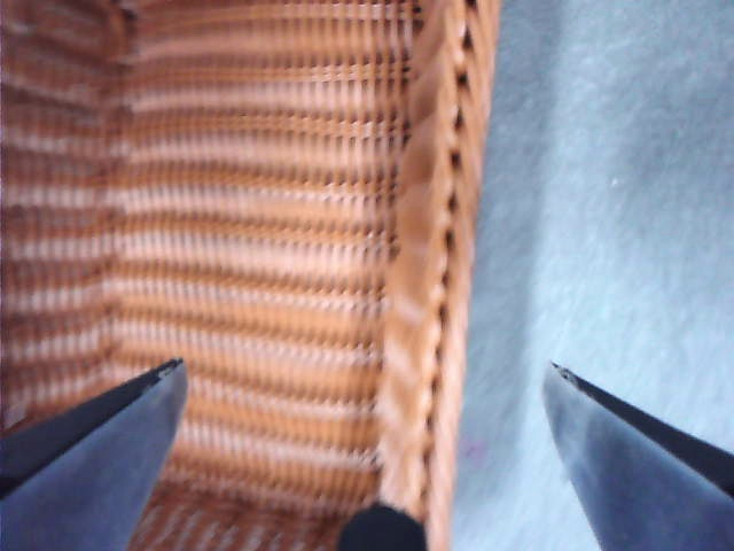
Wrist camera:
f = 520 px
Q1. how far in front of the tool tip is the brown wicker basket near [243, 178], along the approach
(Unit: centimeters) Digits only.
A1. 10.8

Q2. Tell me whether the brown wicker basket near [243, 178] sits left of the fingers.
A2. yep

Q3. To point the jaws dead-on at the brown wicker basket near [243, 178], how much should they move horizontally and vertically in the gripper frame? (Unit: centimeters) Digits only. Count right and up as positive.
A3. (-5.7, 3.0)

